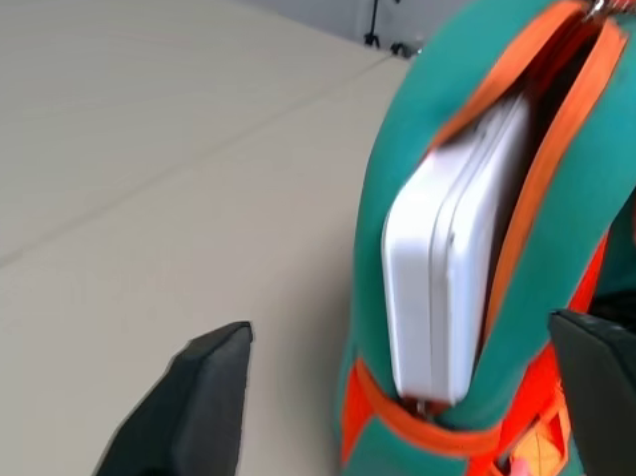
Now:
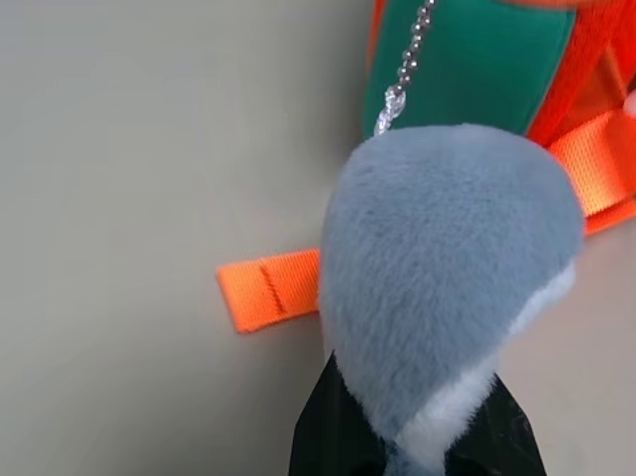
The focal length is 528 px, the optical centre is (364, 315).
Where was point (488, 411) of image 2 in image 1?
on the gripper
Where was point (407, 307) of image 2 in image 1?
out of view
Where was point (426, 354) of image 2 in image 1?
out of view
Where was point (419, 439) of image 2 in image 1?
out of view
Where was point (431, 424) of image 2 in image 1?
out of view
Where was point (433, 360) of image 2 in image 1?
out of view
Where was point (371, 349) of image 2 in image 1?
out of view
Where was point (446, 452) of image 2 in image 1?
out of view
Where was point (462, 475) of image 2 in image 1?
out of view
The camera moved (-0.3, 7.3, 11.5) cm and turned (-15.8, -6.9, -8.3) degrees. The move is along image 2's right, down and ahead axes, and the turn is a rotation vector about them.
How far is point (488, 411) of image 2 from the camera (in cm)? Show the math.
In image 1: it moves with the camera, so can't triangulate
Depth by eye ≈ 8.8 cm
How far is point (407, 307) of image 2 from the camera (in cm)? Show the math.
In image 1: out of view, so can't triangulate
Depth by eye ≈ 8.8 cm
